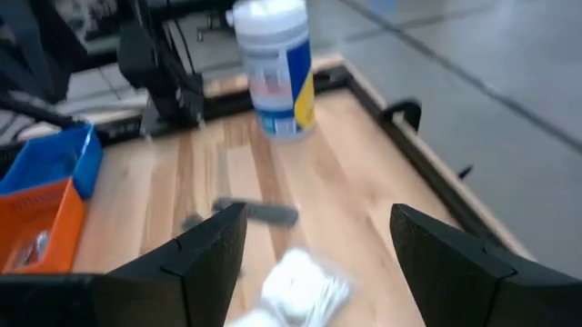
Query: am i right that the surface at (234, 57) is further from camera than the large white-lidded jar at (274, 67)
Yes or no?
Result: yes
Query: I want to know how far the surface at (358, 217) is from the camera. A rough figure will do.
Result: around 15in
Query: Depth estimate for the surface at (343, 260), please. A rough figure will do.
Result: around 13in
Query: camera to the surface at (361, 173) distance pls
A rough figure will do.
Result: around 17in
